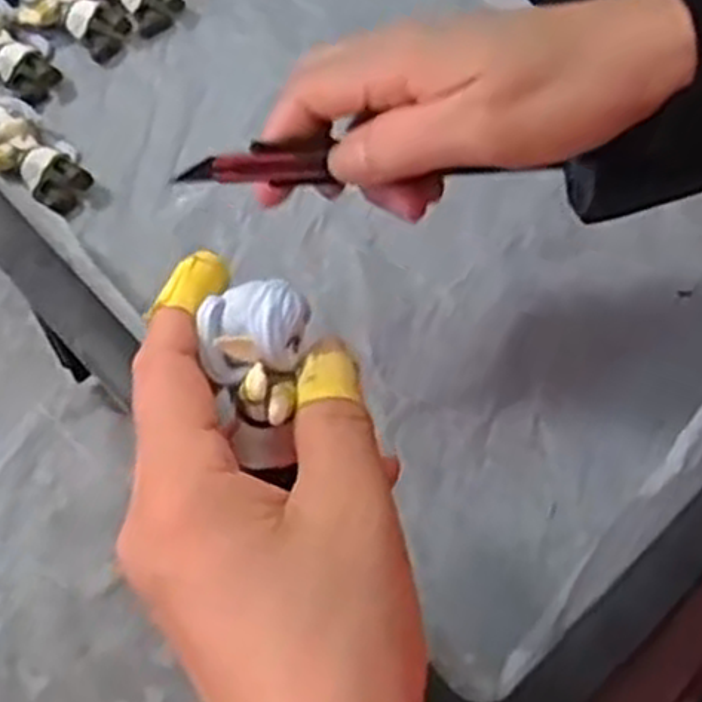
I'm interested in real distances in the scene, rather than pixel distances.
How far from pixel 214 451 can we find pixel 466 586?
0.168 meters

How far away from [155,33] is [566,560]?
336 millimetres

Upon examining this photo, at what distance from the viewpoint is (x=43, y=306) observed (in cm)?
37.7

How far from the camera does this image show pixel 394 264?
0.474 meters

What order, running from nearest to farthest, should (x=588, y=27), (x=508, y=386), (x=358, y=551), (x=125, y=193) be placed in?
(x=358, y=551) → (x=588, y=27) → (x=508, y=386) → (x=125, y=193)

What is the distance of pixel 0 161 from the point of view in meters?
0.487

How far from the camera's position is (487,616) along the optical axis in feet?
1.302

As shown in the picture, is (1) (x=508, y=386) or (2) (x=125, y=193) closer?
(1) (x=508, y=386)

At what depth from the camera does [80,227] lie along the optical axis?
0.494 metres

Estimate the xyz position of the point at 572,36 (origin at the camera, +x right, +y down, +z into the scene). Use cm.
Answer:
(6.5, -9.2, 30.8)

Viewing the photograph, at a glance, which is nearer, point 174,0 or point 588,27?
point 588,27

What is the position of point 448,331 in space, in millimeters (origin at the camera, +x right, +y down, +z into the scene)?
(42, -9, 463)

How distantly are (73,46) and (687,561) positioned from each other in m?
0.392

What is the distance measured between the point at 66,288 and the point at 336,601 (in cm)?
17.6

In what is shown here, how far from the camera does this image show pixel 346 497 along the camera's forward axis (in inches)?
10.54

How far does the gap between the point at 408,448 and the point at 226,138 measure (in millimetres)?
187

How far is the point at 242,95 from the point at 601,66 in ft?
0.863

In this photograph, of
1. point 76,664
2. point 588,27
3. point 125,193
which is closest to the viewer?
point 588,27

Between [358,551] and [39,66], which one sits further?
[39,66]

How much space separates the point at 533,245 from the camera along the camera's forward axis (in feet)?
1.554

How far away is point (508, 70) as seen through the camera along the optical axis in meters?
0.311

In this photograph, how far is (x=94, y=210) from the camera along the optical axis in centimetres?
49.8

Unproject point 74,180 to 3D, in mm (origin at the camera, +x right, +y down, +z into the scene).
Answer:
(-126, -78, 491)
